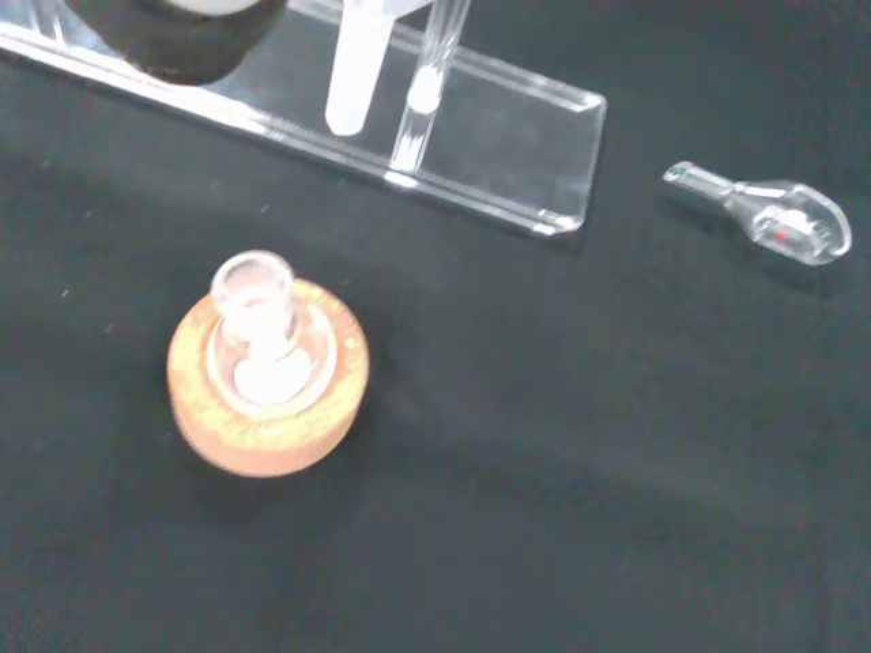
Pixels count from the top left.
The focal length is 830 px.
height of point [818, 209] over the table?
~0.7 inches
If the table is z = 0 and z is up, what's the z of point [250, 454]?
~1.1 inches
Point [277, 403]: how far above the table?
~1.7 inches
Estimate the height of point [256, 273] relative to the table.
~3.6 inches
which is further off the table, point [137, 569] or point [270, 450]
point [270, 450]
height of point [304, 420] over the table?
~1.5 inches
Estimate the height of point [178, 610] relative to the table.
~0.0 inches
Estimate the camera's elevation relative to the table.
~13.4 inches
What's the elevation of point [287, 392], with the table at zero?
~1.7 inches
